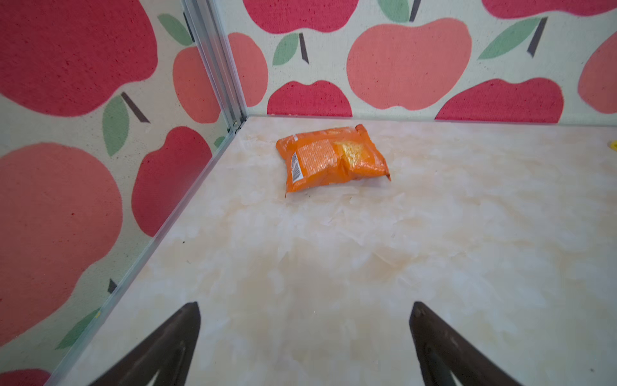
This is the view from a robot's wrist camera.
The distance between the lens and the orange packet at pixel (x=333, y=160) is 25.8 cm.
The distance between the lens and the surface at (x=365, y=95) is 40.6 cm.
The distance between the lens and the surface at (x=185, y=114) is 36.9 cm.
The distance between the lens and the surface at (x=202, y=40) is 37.5 cm.
